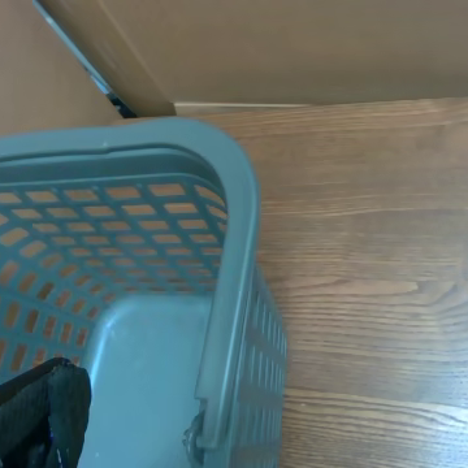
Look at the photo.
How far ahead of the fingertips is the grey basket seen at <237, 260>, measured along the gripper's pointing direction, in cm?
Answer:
11 centimetres
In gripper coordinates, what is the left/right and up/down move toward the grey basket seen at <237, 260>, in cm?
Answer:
left by 2 centimetres, then down by 3 centimetres
